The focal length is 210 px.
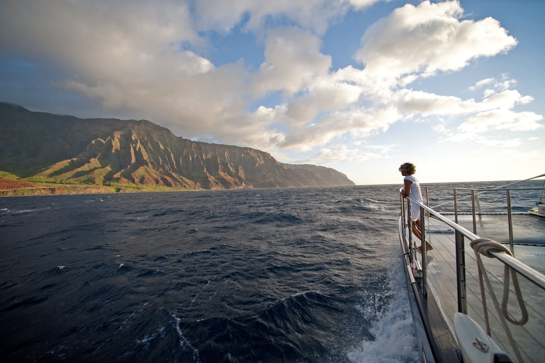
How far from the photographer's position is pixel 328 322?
4.54 metres

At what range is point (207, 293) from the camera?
603cm

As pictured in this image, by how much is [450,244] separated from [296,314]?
15.6ft

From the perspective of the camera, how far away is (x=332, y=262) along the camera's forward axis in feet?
24.8

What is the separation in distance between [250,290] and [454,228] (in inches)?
215

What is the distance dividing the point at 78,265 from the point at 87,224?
1311 centimetres

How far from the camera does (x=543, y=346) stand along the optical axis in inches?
44.0

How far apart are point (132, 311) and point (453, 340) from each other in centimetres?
653

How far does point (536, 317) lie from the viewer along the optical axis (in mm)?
2607

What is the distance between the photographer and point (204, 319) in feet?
16.1

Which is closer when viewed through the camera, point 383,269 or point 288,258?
point 383,269

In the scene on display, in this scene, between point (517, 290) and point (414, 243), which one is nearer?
point (517, 290)

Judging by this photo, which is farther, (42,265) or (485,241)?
(42,265)

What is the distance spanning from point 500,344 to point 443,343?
495 mm

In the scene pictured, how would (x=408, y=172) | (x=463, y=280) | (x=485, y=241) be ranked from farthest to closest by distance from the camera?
(x=408, y=172) → (x=463, y=280) → (x=485, y=241)

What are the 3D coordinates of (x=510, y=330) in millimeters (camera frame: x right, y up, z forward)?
(2863, -1789, 2531)

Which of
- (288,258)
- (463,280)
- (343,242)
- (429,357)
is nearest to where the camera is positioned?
(463,280)

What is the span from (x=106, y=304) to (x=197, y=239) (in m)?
6.03

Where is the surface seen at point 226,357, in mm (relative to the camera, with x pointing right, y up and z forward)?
(-836, -3201, 3840)

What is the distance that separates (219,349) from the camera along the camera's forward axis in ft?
13.2

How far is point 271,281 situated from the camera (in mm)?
6555

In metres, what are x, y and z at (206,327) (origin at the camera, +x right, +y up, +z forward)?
(-1.45, -3.20, 4.62)

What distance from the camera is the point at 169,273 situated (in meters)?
7.39
